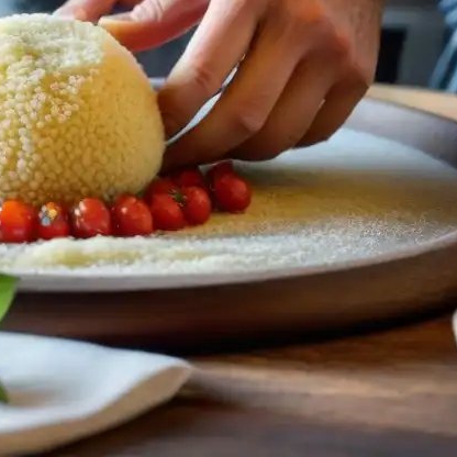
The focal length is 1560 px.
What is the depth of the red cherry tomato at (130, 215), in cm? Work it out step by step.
Edge pixels: (130, 194), (130, 236)
Physical span ~ 2.8 cm
Span in pixels = 236 - 194 = 42 px
Distance from the camera = focal length * physical span / span in pixels = 1560 * 2.8 / 42 = 104.0 cm
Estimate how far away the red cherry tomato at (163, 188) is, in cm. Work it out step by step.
Edge pixels: (142, 196), (179, 196)
Physical span ~ 2.6 cm
Span in pixels = 179 - 142 = 37 px
Distance from the camera = focal length * physical span / span in pixels = 1560 * 2.6 / 37 = 109.6 cm
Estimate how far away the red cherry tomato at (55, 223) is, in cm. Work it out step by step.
Edge pixels: (51, 201), (51, 239)
Physical span ~ 2.5 cm
Span in pixels = 239 - 201 = 38 px
Distance from the camera = focal length * physical span / span in pixels = 1560 * 2.5 / 38 = 102.6 cm
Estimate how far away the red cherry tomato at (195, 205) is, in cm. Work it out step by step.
Edge pixels: (196, 185), (196, 225)
Physical span ~ 2.7 cm
Span in pixels = 225 - 185 = 40 px
Distance from the camera = focal length * physical span / span in pixels = 1560 * 2.7 / 40 = 105.3 cm
